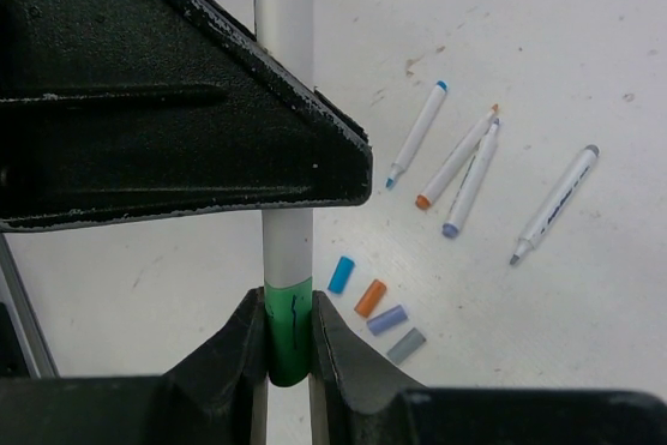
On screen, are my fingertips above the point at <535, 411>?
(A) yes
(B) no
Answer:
(A)
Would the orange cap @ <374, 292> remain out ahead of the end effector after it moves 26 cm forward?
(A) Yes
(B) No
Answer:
(B)
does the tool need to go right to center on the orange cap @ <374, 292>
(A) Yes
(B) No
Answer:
(A)
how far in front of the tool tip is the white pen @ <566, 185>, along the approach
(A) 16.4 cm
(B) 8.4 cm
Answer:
(A)
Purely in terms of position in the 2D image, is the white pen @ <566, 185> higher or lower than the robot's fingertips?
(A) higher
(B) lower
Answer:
(A)
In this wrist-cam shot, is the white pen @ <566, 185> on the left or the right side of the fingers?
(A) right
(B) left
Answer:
(A)
